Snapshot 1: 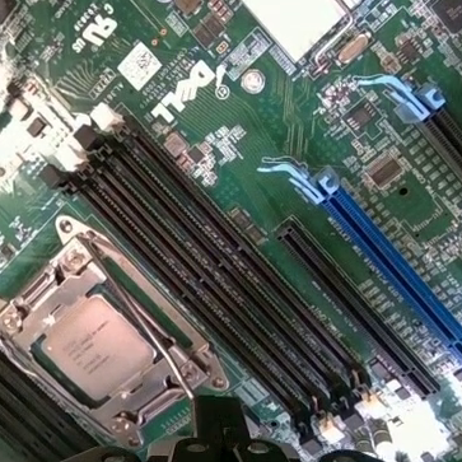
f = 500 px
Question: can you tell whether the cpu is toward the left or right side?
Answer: Left.

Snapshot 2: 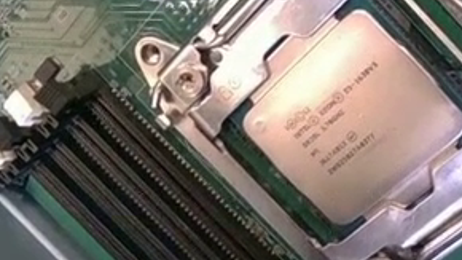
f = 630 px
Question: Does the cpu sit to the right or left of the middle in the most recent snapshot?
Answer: Right.

